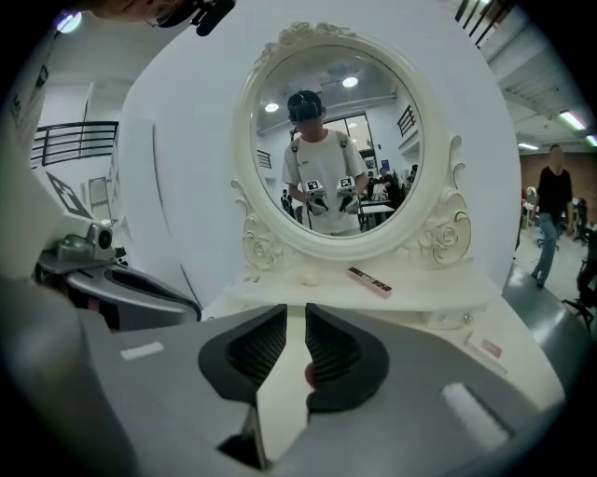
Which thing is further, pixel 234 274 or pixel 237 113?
pixel 234 274

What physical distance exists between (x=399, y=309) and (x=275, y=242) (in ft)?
1.17

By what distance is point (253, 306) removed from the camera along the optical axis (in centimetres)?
36.8

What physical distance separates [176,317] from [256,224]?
0.36 meters

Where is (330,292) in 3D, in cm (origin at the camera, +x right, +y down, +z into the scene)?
(8.4, 13.5, 31.5)

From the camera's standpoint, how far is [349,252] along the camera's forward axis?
0.33 meters

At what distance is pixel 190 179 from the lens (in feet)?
1.75

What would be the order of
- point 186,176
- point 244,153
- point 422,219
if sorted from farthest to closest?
point 186,176 > point 244,153 > point 422,219

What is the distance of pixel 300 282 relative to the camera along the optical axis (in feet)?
1.22

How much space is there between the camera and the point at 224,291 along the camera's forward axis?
0.40 m

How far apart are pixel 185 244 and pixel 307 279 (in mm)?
781

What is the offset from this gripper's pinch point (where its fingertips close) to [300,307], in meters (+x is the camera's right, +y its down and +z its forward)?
(0.024, 0.169, 0.294)

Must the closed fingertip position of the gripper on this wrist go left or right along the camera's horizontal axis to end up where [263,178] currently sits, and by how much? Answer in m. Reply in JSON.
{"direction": "left", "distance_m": 0.087}

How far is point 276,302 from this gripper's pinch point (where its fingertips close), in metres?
0.24

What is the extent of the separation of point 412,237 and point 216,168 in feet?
2.13

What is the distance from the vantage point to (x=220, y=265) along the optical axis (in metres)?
0.62

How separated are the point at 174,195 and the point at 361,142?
0.90 meters

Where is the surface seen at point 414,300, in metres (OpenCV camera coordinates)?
(0.238, 0.130, 0.217)

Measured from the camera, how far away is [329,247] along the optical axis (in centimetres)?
35.1

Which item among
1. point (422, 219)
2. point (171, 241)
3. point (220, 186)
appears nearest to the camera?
point (422, 219)

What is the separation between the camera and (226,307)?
44.4 cm

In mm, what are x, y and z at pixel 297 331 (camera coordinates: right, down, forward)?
(4, 246, 320)

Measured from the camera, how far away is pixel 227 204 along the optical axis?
0.49m

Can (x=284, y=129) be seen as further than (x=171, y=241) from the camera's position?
No

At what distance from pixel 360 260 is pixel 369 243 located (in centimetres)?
5.7

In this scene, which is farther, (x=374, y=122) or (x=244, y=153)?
(x=244, y=153)

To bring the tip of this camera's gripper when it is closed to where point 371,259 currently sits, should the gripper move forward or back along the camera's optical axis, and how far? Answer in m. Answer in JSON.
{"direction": "forward", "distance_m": 0.223}
